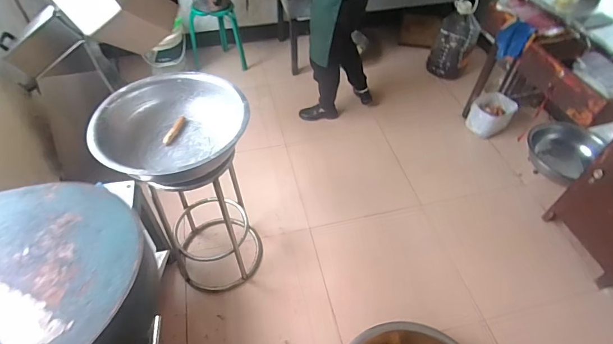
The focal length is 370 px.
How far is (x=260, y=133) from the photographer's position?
219.4 centimetres

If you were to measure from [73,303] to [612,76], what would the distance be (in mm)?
1817

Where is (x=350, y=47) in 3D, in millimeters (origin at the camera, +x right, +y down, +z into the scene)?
(255, -728, 2160)

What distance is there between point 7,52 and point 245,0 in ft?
5.343

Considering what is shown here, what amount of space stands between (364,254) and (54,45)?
1541 mm

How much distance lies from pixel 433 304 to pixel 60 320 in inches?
56.33

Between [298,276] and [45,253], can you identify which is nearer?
[45,253]

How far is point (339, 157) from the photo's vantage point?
2198mm

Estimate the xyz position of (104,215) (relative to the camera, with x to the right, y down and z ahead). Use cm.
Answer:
(-24.8, 5.3, 45.3)

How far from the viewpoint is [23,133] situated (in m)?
1.546

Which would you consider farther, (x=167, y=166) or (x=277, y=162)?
(x=277, y=162)

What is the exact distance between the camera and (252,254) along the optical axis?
5.297 ft

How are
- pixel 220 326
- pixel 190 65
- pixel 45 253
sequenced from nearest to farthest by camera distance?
1. pixel 45 253
2. pixel 220 326
3. pixel 190 65

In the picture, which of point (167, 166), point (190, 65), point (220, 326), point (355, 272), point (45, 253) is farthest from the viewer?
point (190, 65)

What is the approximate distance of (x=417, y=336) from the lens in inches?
54.73

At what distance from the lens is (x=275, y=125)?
89.07 inches

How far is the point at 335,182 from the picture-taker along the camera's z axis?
204.5 cm

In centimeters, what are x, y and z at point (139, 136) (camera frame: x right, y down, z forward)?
(-52.0, -10.9, 114.9)

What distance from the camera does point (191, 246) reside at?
164.4 cm

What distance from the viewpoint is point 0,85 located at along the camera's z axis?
4.704 feet

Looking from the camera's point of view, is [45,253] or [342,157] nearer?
[45,253]

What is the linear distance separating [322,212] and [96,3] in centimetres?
123.7

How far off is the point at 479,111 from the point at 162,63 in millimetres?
2001
